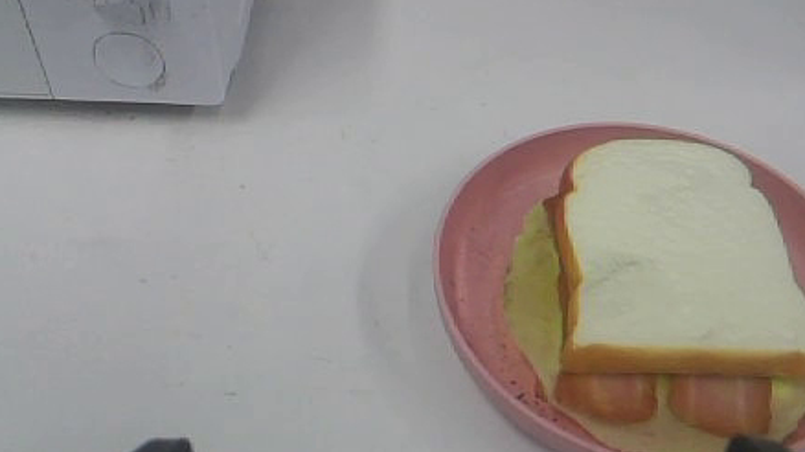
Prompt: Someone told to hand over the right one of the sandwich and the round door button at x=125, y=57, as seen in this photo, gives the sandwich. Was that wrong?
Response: no

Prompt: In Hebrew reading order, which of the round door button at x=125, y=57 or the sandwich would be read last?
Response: the round door button

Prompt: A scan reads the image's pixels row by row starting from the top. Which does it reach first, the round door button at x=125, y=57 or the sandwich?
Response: the round door button

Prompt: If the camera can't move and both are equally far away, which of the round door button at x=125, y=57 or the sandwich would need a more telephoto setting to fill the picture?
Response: the round door button

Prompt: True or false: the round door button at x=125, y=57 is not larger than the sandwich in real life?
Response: true

